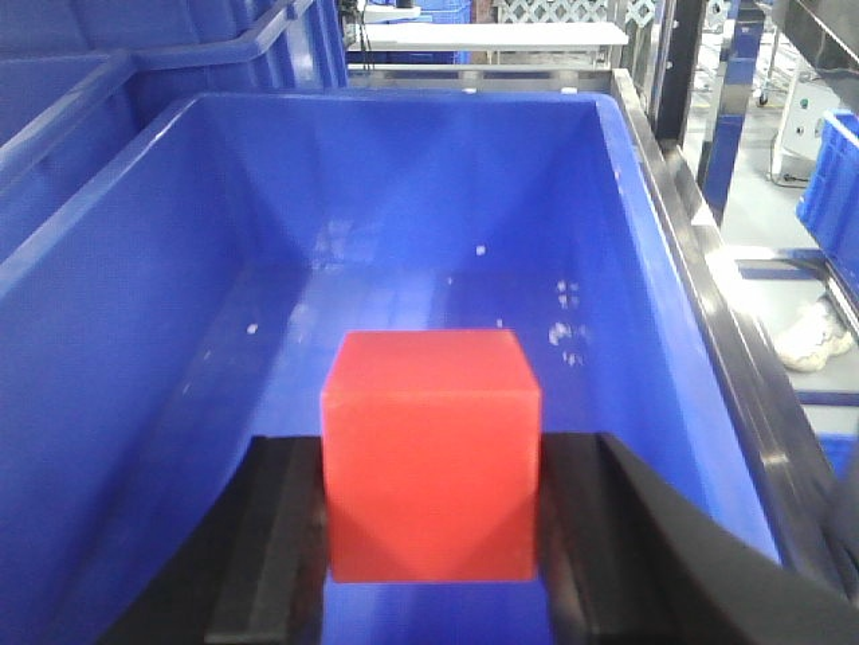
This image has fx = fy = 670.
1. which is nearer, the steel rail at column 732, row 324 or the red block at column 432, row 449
The red block is the nearer one.
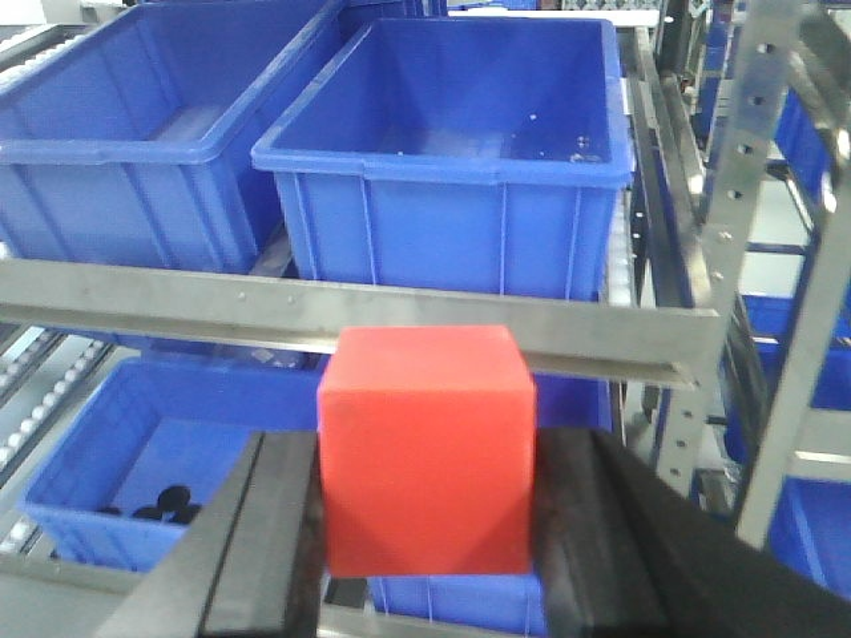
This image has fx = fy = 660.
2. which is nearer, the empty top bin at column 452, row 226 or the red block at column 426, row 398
The red block is the nearer one.
